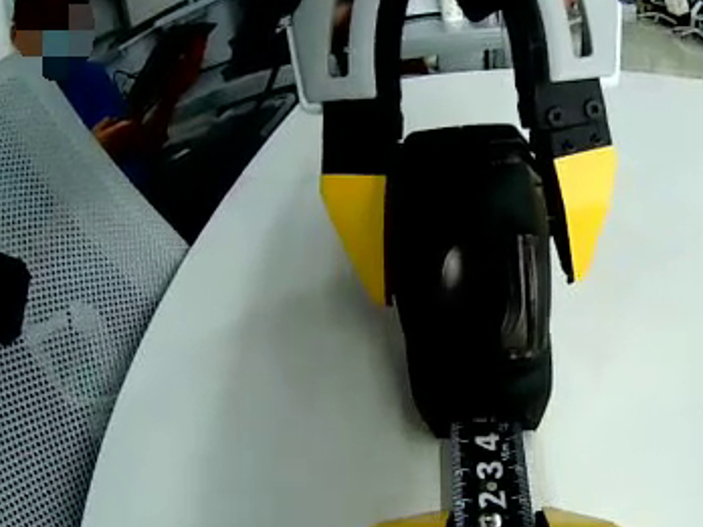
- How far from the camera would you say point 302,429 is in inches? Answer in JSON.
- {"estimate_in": 6.2}
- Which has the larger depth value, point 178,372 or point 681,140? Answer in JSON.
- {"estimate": "point 681,140"}
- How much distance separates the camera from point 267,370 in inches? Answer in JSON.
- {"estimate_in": 7.3}
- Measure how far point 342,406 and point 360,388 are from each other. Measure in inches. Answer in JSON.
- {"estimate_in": 0.4}
